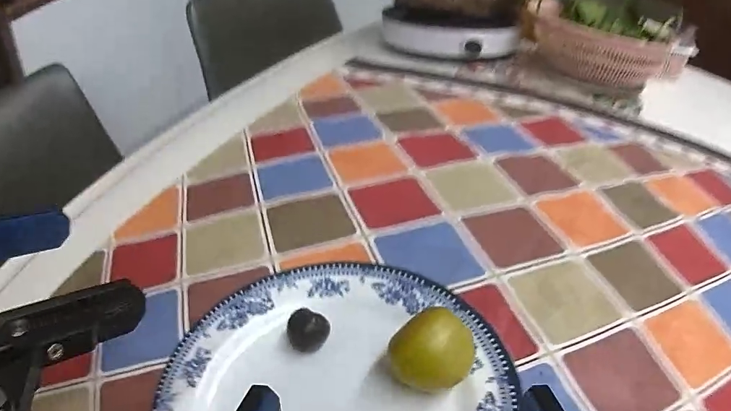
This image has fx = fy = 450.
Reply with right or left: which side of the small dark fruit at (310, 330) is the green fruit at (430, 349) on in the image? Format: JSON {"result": "right"}
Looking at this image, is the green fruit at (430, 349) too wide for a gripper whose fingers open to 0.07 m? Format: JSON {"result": false}
